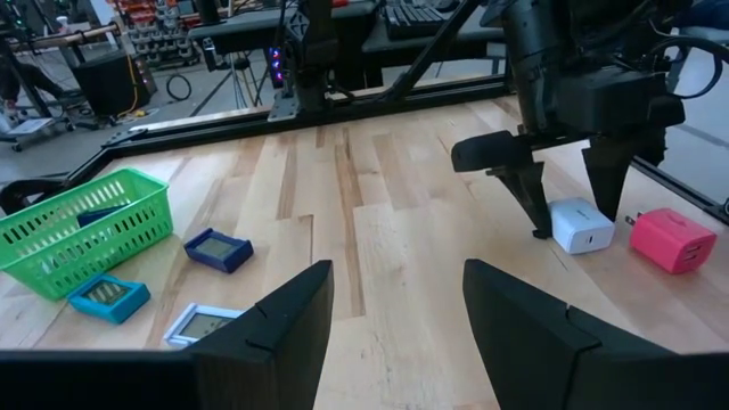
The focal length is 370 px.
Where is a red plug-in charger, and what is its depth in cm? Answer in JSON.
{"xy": [669, 238], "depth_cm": 26.7}
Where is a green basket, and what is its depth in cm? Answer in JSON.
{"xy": [57, 254], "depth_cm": 32.5}
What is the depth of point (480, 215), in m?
0.365
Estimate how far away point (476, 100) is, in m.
0.639
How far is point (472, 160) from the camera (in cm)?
29.1
